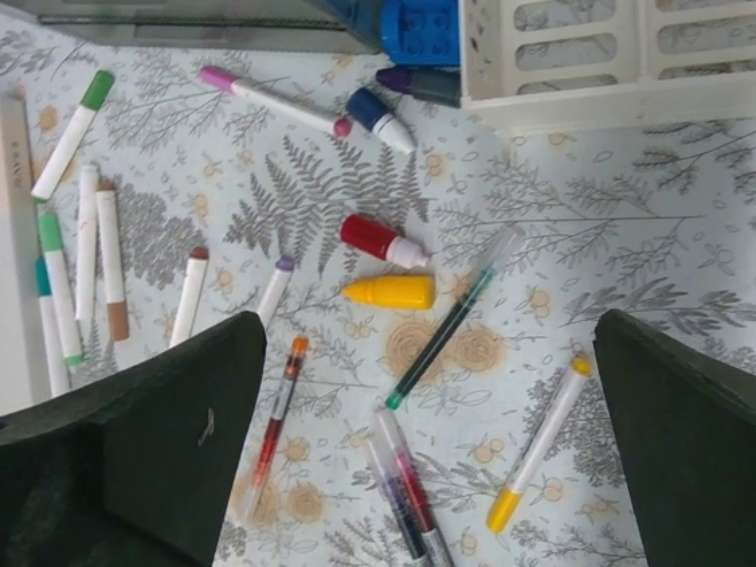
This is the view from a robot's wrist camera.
Is the green pen located at (504, 245) on the left-hand side of the gripper? Write 1 for yes and 0 for no.
0
To line the gripper up with the small yellow bottle located at (396, 292) along the image's horizontal axis, should it move left or right?
left
